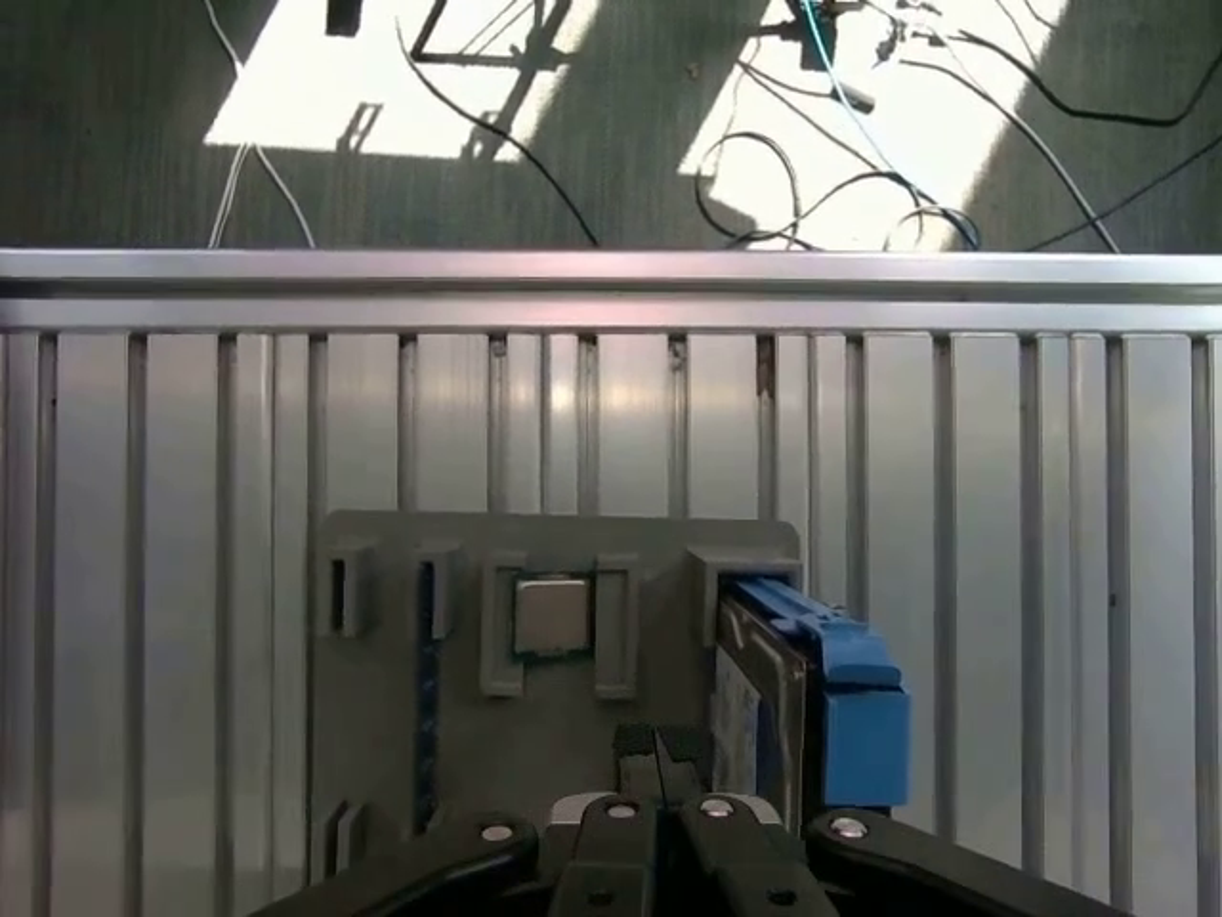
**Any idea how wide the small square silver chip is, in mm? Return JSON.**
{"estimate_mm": 31}

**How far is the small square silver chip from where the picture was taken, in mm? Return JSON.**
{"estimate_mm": 317}

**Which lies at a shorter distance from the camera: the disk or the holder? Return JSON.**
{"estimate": "disk"}

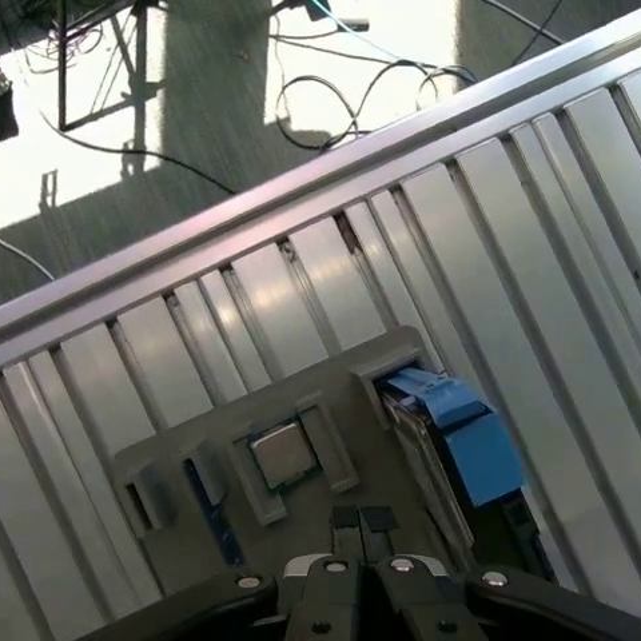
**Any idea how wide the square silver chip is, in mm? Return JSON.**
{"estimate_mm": 32}

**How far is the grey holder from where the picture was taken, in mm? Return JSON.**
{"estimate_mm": 327}

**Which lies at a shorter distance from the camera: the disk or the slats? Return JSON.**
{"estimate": "disk"}

